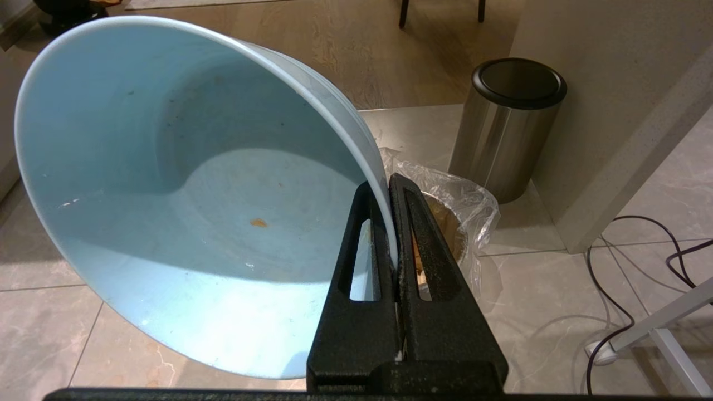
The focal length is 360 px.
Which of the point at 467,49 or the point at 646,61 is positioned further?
the point at 467,49

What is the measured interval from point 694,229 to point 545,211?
14.29 inches

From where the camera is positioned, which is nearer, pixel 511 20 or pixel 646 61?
pixel 646 61

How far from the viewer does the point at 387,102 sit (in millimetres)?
1295

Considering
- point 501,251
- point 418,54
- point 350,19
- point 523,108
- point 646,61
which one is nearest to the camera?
point 646,61

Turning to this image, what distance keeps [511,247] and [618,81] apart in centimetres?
41.3

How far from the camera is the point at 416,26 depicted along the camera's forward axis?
1.68 meters

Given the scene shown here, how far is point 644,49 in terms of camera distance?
604 millimetres

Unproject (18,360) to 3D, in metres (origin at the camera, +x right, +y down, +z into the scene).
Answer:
(-0.712, 0.328, 0.742)

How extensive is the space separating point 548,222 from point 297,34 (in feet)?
4.49

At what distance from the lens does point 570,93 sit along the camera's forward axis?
804 millimetres

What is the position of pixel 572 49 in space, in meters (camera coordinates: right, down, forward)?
(0.475, -0.342, 0.785)

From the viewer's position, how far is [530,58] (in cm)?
96.1

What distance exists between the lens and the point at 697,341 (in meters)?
0.72

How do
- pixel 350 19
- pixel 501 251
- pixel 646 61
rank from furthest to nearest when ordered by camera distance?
pixel 350 19, pixel 501 251, pixel 646 61

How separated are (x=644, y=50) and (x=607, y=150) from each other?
0.19 m

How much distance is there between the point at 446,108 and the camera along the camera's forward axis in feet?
4.10

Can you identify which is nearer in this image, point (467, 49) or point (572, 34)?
point (572, 34)

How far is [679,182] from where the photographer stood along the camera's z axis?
3.242 feet

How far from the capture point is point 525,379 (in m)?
0.69

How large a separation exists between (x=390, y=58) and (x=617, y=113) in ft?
3.27

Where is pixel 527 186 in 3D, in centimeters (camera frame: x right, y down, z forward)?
(46.4, -4.5, 98.3)

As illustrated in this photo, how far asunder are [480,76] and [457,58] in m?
0.75
